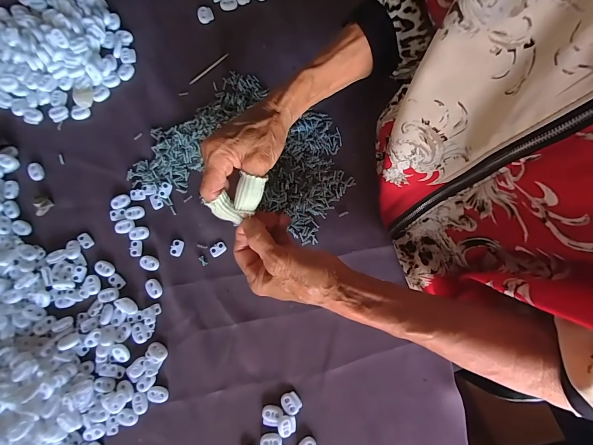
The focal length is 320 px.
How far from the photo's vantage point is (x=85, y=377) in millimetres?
345

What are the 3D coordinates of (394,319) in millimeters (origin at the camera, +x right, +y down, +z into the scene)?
(87, 86, 283)

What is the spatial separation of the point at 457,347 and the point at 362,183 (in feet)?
0.649

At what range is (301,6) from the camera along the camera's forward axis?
0.453 meters

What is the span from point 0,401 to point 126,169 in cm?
27.0

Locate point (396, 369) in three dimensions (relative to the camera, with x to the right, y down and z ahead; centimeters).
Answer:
(10.9, 16.2, 35.1)

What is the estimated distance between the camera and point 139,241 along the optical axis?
1.229ft

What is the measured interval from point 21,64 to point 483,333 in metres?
0.600

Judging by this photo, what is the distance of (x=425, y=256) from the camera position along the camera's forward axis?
0.341 metres

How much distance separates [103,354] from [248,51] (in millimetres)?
402

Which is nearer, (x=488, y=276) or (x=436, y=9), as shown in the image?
(x=488, y=276)

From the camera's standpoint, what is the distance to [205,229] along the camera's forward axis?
38.0 cm

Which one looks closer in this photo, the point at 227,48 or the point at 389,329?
the point at 389,329

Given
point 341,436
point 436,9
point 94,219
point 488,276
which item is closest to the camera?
point 488,276

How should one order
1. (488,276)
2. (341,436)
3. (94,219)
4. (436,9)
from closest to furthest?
1. (488,276)
2. (436,9)
3. (341,436)
4. (94,219)

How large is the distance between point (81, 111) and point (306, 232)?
0.321 metres

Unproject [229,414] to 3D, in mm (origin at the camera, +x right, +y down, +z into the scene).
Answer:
(-72, 206, 343)

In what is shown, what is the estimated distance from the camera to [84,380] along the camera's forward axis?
34.3cm

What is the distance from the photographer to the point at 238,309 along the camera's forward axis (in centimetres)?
36.3

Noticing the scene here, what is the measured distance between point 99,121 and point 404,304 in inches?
16.47

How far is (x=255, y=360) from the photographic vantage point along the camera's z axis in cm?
35.4

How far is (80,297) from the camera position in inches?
14.31

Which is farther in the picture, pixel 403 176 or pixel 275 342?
pixel 275 342
